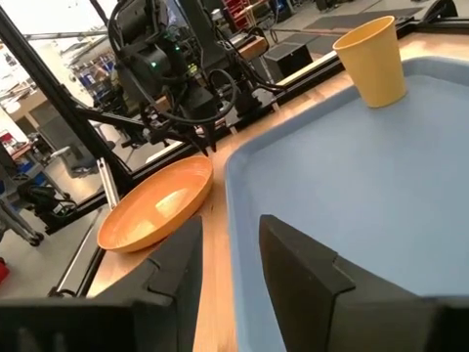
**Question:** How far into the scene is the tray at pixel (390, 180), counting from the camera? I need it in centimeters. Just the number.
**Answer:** 33.6

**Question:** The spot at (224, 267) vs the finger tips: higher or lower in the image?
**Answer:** lower

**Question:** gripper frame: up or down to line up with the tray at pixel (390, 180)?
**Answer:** down

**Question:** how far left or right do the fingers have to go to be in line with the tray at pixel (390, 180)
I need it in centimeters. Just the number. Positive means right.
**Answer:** 18.5

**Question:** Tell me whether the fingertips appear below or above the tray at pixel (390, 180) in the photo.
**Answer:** below

